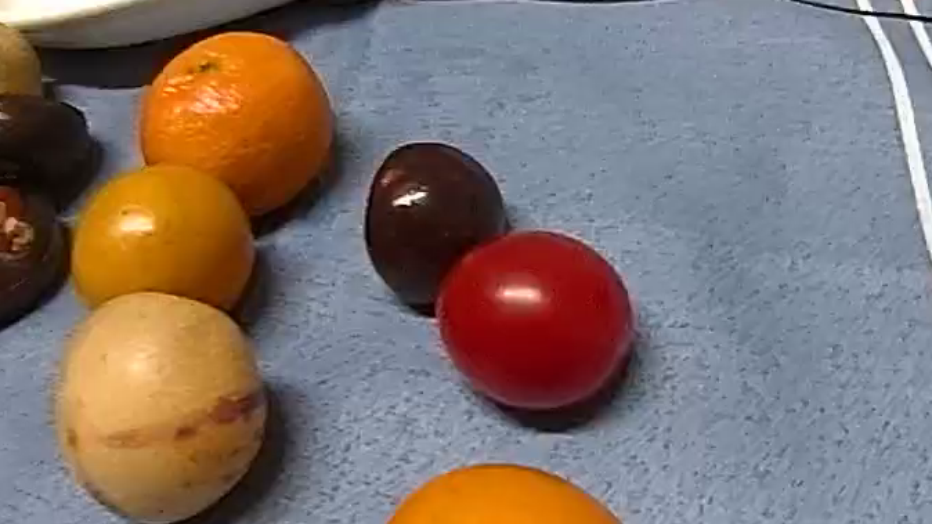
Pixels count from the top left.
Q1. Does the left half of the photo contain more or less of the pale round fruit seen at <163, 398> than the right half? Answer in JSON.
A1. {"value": "more"}

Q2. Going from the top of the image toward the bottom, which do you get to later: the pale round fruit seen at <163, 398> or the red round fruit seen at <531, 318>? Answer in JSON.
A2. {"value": "the pale round fruit"}

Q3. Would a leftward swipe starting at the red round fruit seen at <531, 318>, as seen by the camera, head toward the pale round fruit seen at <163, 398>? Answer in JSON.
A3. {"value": "yes"}

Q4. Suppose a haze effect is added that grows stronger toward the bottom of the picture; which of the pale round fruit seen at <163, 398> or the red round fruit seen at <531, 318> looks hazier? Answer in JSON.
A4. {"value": "the pale round fruit"}

